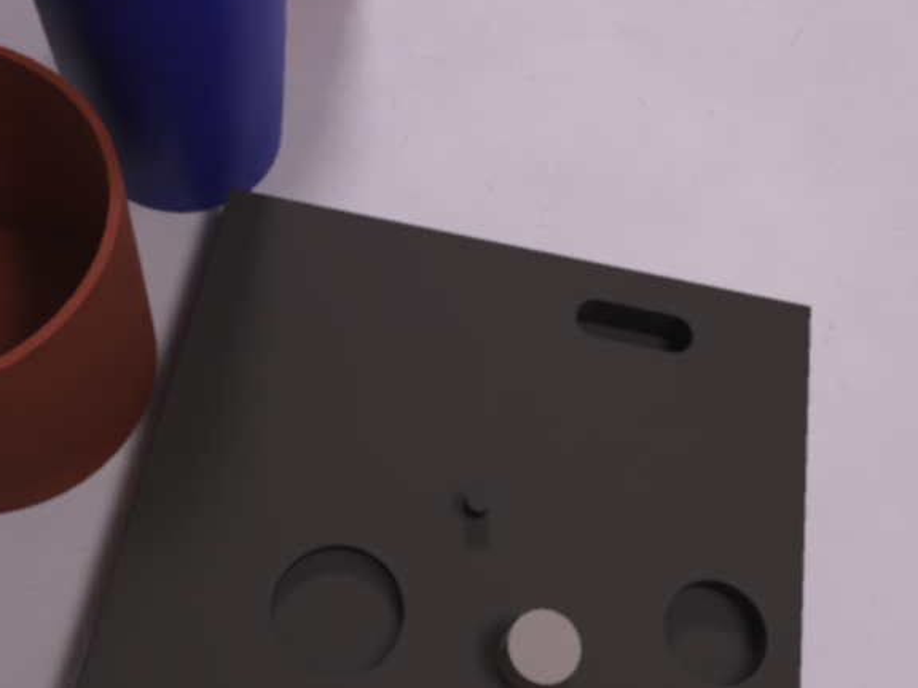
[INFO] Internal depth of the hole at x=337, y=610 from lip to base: 5 mm
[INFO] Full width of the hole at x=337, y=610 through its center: 31 mm
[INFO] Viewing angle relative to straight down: 26 degrees
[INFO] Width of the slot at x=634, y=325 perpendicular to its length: 11 mm
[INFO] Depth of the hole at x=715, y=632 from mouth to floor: 8 mm
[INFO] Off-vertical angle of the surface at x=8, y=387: 1 degree
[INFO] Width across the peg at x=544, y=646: 16 mm
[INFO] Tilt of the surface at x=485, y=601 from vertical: 90 degrees
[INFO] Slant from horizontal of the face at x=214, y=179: 87 degrees
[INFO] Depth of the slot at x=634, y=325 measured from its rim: 14 mm
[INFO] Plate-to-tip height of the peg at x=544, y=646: 13 mm
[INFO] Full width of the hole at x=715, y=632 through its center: 25 mm
